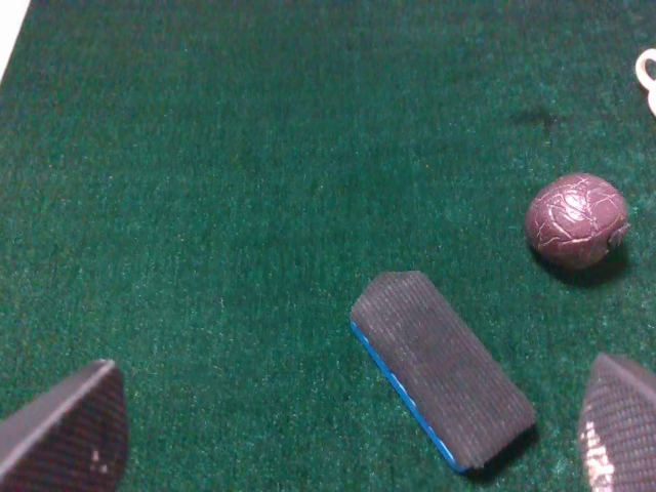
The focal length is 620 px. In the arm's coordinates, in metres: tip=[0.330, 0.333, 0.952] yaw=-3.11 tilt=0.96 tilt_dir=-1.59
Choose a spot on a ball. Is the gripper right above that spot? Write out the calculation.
Ball: pixel (577, 219)
Going straight down, the gripper lands: below the picture
Gap right in the picture ≈ 0.158 m
Gap up in the picture ≈ 0.174 m
Picture right, in the arm's axes = (cos(yaw), sin(yaw)) = (cos(-3.11), sin(-3.11)) = (-1.000, -0.032)
Picture up, in the arm's axes = (-sin(yaw), cos(yaw)) = (0.032, -1.000)
Move = gap right × picture right + gap up × picture up = 0.158 × (-1.000, -0.032) + 0.174 × (0.032, -1.000) = (-0.152, -0.179) m
Target = tip + move = (0.330, 0.333) + (-0.152, -0.179) = (0.178, 0.154) m
Length of the move = √((-0.152)² + (-0.179)²) = 0.235 m
Lined up (within 0.02 m)? 0.235 ≥ 0.02, so no
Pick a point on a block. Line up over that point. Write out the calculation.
Block: pixel (440, 369)
Going straight down, the gripper lands: below the picture
Gap right in the picture ≈ 0.070 m
Gap up in the picture ≈ 0.085 m
Picture right, in the arm's axes = (cos(yaw), sin(yaw)) = (cos(-3.11), sin(-3.11)) = (-1.000, -0.032)
Picture up, in the arm's axes = (-sin(yaw), cos(yaw)) = (0.032, -1.000)
Move = gap right × picture right + gap up × picture up = 0.070 × (-1.000, -0.032) + 0.085 × (0.032, -1.000) = (-0.067, -0.087) m
Target = tip + move = (0.330, 0.333) + (-0.067, -0.087) = (0.263, 0.246) m
Length of the move = √((-0.067)² + (-0.087)²) = 0.110 m
Lined up before the move (within 0.02 m)? 0.110 ≥ 0.02, so no
